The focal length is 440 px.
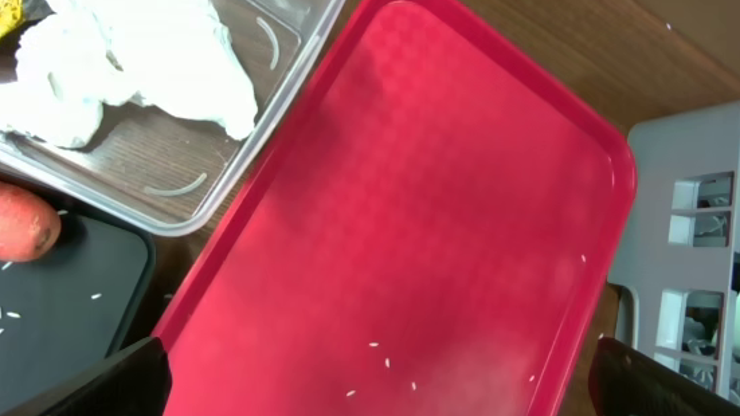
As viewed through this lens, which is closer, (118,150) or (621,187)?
(118,150)

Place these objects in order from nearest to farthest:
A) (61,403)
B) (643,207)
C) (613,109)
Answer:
(61,403) < (643,207) < (613,109)

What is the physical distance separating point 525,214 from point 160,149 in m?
0.288

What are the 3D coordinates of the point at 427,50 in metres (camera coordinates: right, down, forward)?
(0.048, -0.130, 0.357)

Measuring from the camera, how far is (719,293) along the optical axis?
311 mm

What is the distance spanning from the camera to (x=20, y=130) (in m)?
0.251

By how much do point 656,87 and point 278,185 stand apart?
0.407 metres

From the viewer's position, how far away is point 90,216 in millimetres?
269

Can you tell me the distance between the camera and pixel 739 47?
497mm

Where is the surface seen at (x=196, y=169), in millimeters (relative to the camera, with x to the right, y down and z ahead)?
(-115, -26, 294)

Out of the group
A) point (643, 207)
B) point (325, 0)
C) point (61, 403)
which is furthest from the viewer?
point (643, 207)

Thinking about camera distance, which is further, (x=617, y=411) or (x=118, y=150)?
(x=118, y=150)

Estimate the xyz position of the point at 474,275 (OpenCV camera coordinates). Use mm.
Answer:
(85, 55, 351)

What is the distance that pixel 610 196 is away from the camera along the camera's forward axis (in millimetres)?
404

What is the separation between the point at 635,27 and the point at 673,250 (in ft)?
0.807

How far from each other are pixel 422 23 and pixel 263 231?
0.699 ft

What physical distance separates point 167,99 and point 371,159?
14.3 cm

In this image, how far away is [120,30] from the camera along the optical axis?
25.7cm

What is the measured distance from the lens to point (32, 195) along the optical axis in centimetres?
23.9

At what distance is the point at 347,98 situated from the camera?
0.331 meters

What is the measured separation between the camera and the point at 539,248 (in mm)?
374

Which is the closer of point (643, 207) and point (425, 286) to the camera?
point (425, 286)

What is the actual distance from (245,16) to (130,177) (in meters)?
0.137
